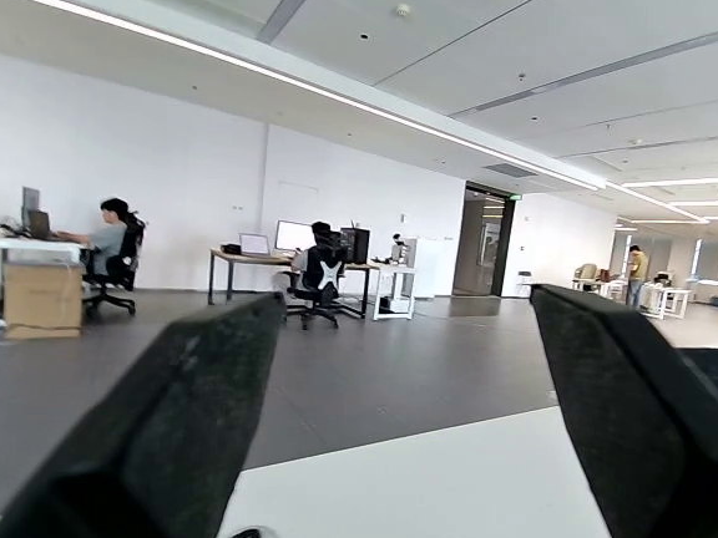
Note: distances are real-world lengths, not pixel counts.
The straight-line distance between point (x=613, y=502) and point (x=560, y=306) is 0.036 meters.
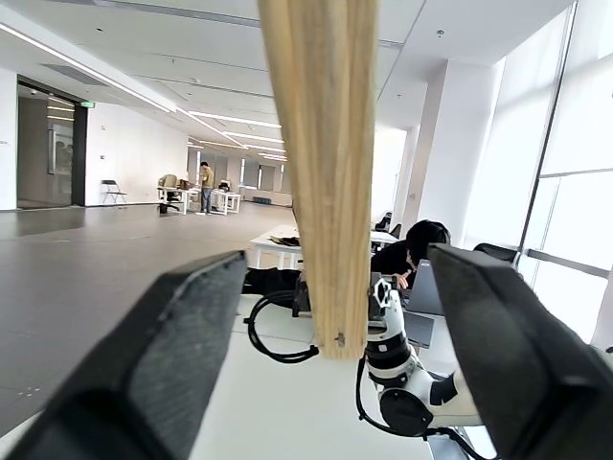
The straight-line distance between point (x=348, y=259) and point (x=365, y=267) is 0.010 meters.
